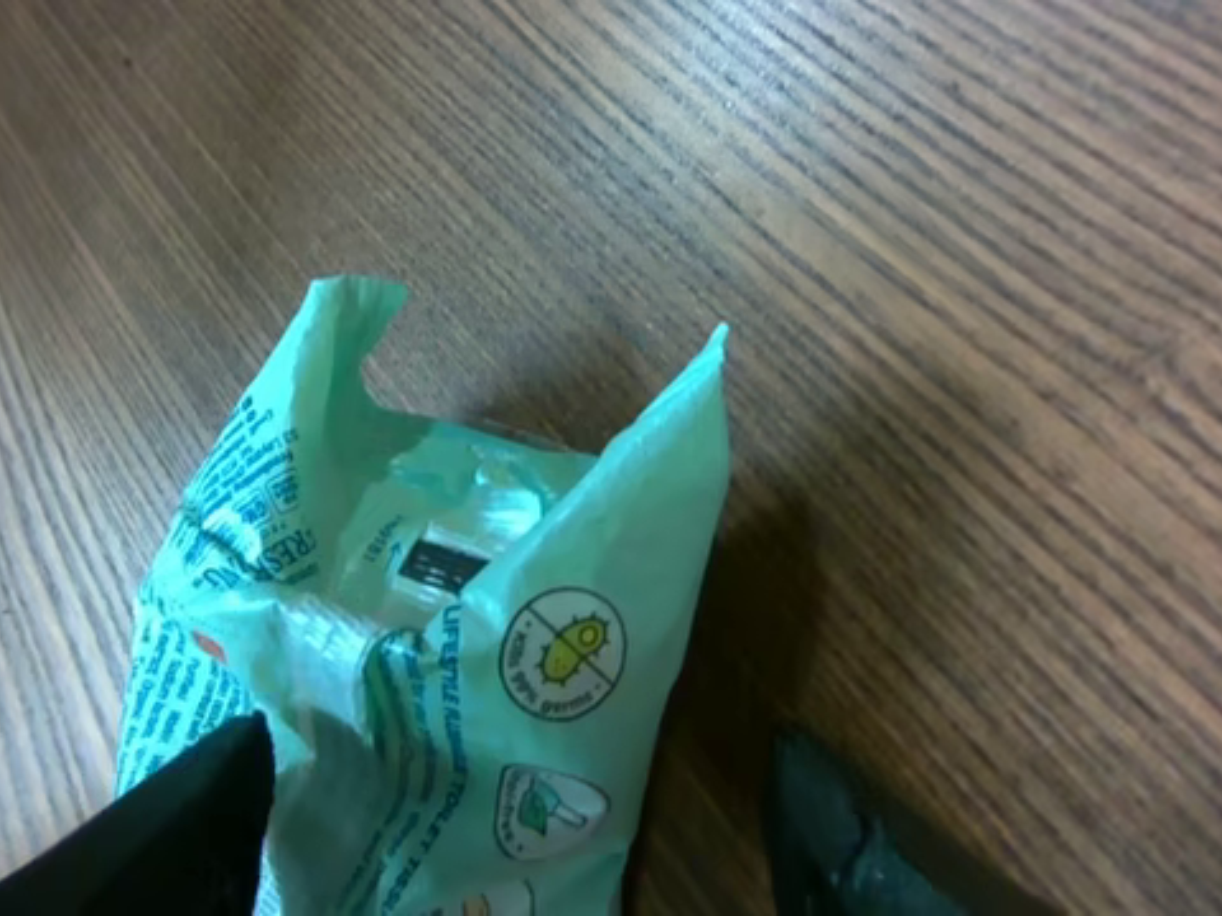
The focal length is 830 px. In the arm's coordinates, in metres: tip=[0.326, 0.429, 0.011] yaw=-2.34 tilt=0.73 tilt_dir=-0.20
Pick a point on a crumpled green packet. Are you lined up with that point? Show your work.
Crumpled green packet: at (411, 673)
Going straight down, the gripper lands at: (515, 758)
Gap right in the picture: about 0.000 m
Gap up in the picture: about 0.011 m
Picture right, in the arm's axes = (cos(yaw), sin(yaw)) = (cos(-2.34), sin(-2.34)) = (-0.696, -0.718)
Picture up, in the arm's axes = (-sin(yaw), cos(yaw)) = (0.718, -0.696)
Move = gap right * picture right + gap up * picture up = 0.000 * (-0.696, -0.718) + 0.011 * (0.718, -0.696) = (0.008, -0.008) m
Target = tip + move = (0.326, 0.429) + (0.008, -0.008) = (0.334, 0.421) m
Distance to move = sqrt(0.008^2 + (-0.008)^2) = 0.011 m
Lined up (within 0.02 m)? 0.011 < 0.02, so yes
